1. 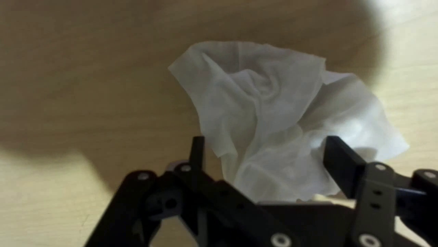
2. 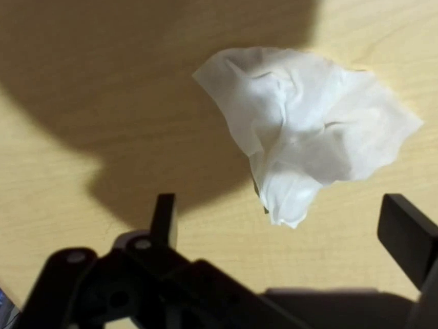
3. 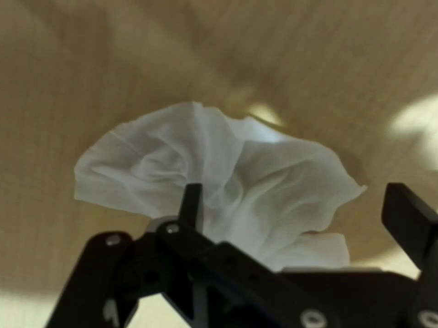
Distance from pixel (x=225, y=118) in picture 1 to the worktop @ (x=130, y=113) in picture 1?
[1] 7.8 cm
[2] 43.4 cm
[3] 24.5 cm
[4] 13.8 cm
[1] 7.8 cm
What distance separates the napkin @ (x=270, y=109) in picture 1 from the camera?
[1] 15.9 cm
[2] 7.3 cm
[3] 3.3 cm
[1] 15.9 cm
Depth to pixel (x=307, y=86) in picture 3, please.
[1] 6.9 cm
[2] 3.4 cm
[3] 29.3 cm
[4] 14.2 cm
[4] 14.2 cm
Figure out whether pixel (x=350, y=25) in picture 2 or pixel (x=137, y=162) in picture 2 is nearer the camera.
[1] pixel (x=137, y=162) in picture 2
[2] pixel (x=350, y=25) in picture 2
[2] pixel (x=350, y=25) in picture 2
